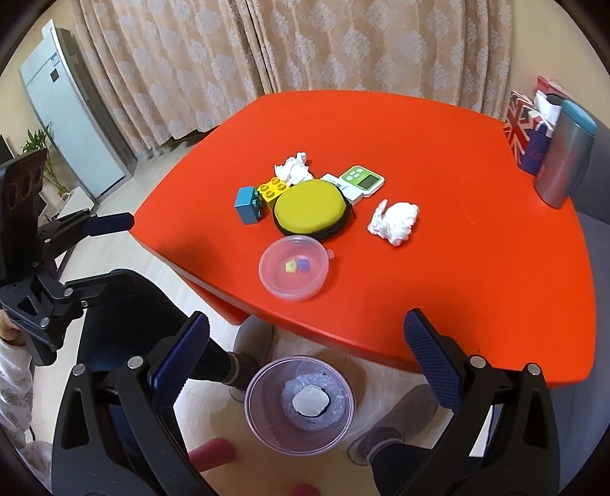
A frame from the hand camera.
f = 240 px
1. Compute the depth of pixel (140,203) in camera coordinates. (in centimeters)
133 centimeters
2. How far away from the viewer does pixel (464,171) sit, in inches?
10 inches
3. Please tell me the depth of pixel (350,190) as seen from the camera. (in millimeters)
261 millimeters
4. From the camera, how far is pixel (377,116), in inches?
15 inches
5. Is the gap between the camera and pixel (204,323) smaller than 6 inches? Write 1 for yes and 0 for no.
1
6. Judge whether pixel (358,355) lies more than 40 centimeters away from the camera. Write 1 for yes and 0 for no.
0
